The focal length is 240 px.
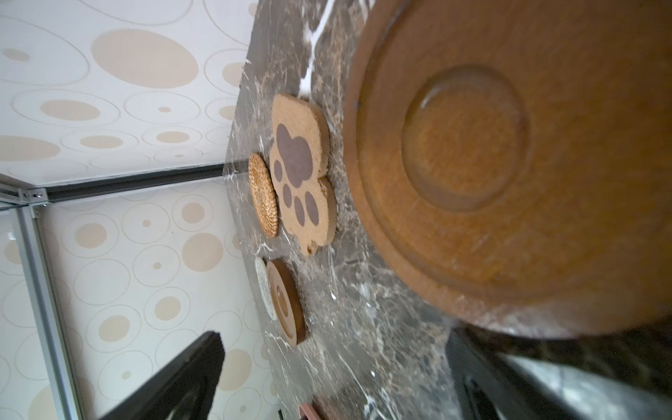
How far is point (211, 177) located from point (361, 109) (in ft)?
2.398

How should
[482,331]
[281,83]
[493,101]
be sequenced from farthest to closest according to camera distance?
[281,83] → [482,331] → [493,101]

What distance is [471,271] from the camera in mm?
74

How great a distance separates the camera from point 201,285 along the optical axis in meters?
0.679

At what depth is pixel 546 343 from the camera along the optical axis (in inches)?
2.72

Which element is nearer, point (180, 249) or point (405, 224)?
point (405, 224)

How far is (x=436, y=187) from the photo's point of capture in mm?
80

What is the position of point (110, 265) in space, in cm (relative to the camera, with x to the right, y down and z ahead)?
(-56.9, 13.2, 59.2)

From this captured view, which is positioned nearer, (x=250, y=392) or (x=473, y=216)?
(x=473, y=216)

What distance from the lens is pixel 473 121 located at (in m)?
0.067

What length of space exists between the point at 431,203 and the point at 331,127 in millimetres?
83

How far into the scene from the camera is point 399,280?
119 millimetres

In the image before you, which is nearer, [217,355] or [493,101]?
[493,101]

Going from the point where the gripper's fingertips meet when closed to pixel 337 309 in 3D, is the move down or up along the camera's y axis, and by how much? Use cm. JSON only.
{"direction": "down", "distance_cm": 2.5}

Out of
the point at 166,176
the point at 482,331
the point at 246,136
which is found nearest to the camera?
the point at 482,331

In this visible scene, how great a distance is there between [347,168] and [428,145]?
0.154ft

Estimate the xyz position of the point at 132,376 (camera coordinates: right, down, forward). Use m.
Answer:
(-0.508, 0.391, 0.588)

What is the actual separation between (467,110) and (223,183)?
778mm

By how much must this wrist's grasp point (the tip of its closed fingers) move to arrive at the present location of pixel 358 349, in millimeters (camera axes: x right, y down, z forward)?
(18, 47, 79)

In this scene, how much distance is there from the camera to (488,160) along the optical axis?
65mm

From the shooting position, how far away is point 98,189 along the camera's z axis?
1.899 feet

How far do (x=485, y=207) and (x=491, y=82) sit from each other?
0.102 feet

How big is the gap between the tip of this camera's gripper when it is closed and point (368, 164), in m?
0.072

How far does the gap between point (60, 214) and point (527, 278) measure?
2.843ft

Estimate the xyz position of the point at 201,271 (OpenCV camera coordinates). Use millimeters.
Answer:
(-389, 170, 684)

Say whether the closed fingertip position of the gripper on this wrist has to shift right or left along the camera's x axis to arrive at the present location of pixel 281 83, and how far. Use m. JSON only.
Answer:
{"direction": "left", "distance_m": 0.044}

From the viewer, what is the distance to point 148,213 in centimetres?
64.1
